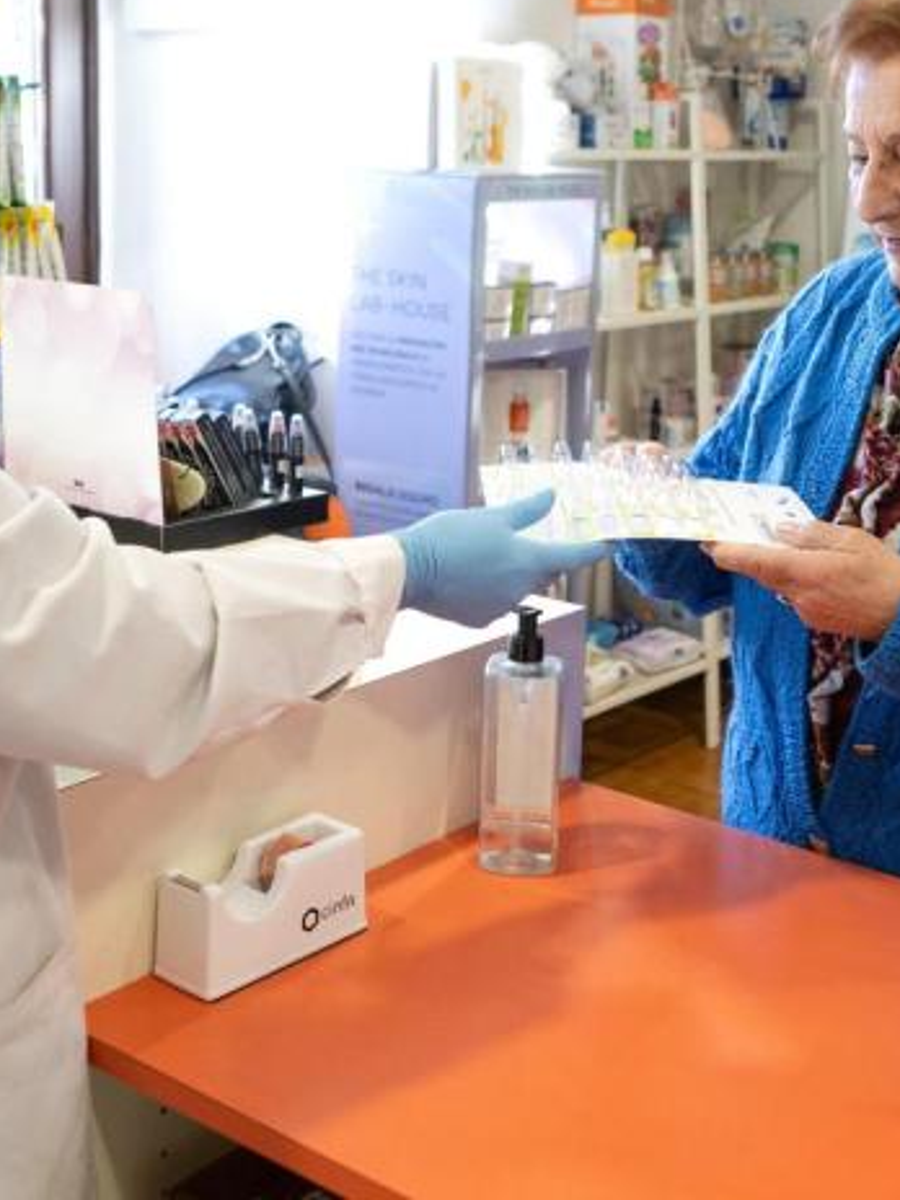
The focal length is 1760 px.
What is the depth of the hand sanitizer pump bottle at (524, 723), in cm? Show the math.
Edge pixels: (526, 604), (516, 875)
Physical size: about 21.6 cm
Size in pixels = sqrt((526 - 516)^2 + (875 - 604)^2) = 271 px
Distance = focal length * physical size / size in pixels = 1760 * 21.6 / 271 = 140.3 cm
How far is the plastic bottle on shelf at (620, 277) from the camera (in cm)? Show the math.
Edge pixels: (621, 226), (620, 316)
Physical size: about 20.0 cm
Size in pixels = sqrt((621 - 620)^2 + (316 - 226)^2) = 90 px
Distance = focal length * physical size / size in pixels = 1760 * 20.0 / 90 = 391.1 cm
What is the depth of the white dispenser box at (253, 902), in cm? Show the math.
Edge pixels: (152, 955), (368, 863)
Physical size: about 16.2 cm
Size in pixels = sqrt((368 - 152)^2 + (955 - 863)^2) = 235 px
Distance = focal length * physical size / size in pixels = 1760 * 16.2 / 235 = 121.3 cm
